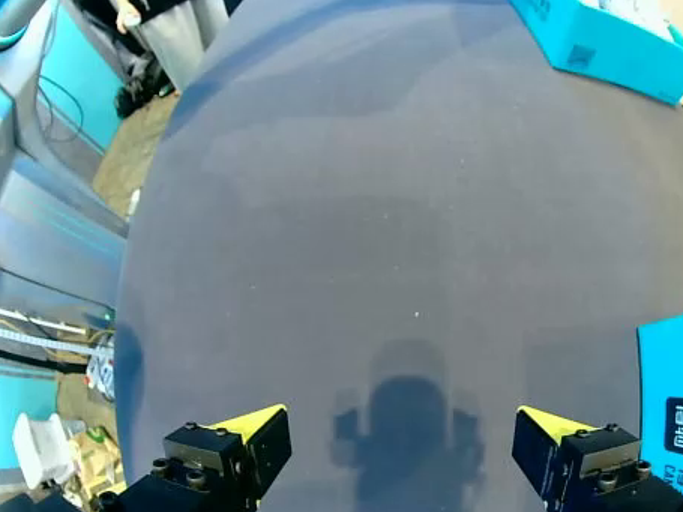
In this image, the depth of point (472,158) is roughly 32.0 cm.
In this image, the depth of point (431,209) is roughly 30.8 cm.
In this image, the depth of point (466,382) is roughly 24.6 cm.
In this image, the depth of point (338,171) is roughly 34.6 cm.
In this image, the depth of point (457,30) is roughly 41.7 cm.
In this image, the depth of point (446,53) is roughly 39.5 cm.
